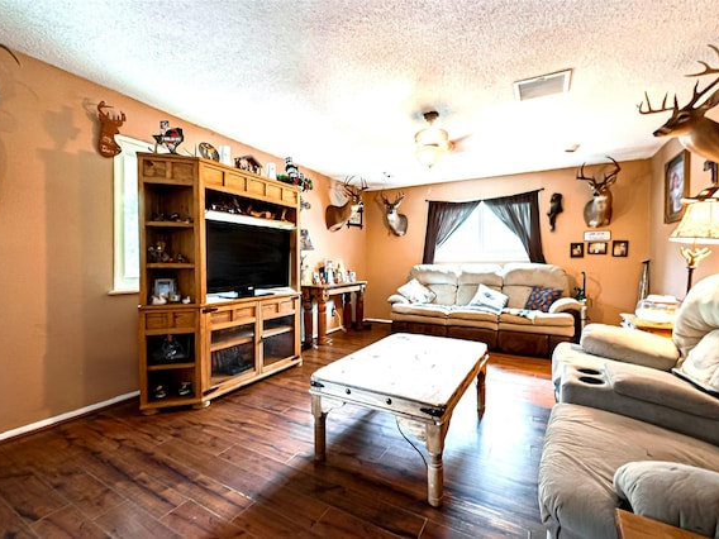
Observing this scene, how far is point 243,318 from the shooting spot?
2882 mm

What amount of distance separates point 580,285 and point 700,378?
3.25 meters

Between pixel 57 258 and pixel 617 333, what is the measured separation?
3.95 meters

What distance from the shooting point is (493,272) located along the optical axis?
15.3 feet

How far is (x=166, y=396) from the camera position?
98.8 inches

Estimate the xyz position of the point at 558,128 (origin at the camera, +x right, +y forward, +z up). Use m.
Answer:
(2.00, 2.98, 1.41)

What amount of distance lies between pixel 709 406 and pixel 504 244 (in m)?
3.91

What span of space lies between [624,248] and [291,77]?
4601mm

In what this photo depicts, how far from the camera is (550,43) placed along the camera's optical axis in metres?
1.81

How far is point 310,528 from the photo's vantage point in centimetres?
136

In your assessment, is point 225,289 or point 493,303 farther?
point 493,303

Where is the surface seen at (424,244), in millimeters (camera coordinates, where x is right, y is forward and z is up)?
(1185, 5417, 442)

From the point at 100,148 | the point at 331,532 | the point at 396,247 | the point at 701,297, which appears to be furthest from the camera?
the point at 396,247

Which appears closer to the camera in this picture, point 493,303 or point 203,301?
point 203,301

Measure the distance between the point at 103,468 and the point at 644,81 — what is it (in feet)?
14.3

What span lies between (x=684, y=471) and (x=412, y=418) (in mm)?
968

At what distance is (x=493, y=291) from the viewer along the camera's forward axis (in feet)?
14.6

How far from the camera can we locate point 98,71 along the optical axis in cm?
227

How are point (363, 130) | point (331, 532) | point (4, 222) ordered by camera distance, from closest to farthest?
point (331, 532), point (4, 222), point (363, 130)

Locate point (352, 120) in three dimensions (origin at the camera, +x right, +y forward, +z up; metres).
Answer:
(-0.06, 2.92, 1.42)

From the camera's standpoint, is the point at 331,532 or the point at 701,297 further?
the point at 701,297

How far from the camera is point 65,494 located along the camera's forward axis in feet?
5.28

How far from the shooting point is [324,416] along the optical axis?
1818 mm
